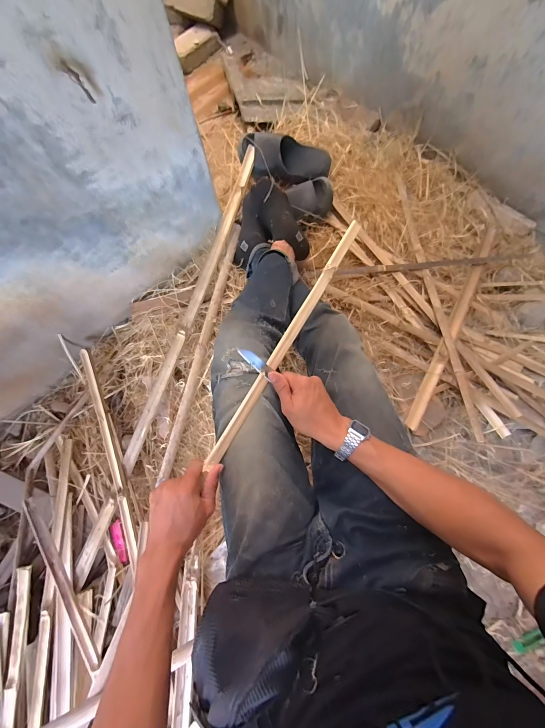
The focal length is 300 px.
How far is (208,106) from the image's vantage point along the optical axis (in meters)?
1.17

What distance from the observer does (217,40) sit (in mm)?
1226

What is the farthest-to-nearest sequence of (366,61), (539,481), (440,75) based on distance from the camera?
(366,61), (440,75), (539,481)

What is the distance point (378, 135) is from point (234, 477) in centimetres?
122.9

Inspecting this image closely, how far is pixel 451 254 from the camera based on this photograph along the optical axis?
92.8cm

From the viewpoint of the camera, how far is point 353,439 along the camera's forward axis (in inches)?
17.34

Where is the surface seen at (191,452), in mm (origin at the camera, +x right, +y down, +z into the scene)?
(-226, 247, 842)

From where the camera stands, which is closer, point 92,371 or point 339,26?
point 92,371

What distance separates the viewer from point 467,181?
96.9cm

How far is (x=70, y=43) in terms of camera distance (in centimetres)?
43.5

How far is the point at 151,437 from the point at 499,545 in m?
0.78

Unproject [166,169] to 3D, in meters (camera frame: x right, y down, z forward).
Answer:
(-0.233, -0.427, 0.666)

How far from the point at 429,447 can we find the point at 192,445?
641mm

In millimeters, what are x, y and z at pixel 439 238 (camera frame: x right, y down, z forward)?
(515, -386, 932)

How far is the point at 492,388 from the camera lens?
774 mm

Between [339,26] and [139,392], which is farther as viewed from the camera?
[339,26]

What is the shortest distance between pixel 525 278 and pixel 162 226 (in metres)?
1.02

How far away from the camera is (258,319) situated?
56.0cm

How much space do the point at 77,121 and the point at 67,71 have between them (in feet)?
0.23

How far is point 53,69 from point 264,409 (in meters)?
0.59

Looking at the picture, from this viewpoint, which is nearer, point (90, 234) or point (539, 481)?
point (90, 234)

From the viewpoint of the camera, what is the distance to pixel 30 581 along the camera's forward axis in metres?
0.71

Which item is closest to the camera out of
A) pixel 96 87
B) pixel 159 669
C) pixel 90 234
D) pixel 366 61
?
pixel 159 669
